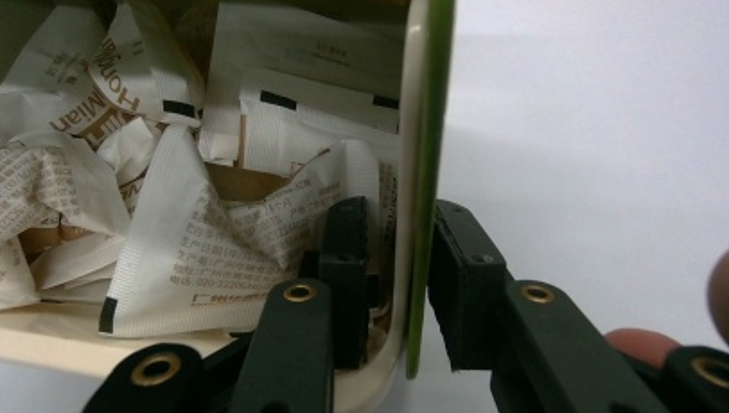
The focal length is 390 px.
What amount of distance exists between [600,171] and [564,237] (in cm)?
4.4

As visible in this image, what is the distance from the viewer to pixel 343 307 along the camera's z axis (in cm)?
7.0

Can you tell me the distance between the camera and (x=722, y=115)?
7.66 inches

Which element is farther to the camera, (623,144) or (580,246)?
(623,144)

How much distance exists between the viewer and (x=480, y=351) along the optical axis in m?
0.07

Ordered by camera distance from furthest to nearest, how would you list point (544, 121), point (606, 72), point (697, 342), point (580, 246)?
point (606, 72) > point (544, 121) > point (580, 246) > point (697, 342)

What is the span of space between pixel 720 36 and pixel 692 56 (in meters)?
0.03

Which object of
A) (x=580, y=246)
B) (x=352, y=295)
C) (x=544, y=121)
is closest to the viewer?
(x=352, y=295)

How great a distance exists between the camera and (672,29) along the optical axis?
243 mm

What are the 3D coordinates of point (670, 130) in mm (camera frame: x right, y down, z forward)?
(151, -38, 192)

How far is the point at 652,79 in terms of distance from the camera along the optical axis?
0.707ft

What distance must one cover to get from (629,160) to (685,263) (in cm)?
5.4

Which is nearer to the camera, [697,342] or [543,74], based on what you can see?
[697,342]

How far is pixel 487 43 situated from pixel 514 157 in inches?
3.94

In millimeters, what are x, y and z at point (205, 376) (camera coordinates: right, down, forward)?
(-23, 25, 57)

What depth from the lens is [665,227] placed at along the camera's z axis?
0.16 m

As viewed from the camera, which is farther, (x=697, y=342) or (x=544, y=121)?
(x=544, y=121)

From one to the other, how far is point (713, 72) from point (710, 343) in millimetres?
165

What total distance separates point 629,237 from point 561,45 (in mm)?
142

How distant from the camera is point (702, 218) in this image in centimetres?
16.0

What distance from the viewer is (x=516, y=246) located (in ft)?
0.52

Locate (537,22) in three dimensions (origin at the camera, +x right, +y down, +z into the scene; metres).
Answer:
(0.116, -0.123, 0.260)

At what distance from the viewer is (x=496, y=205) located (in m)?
0.17
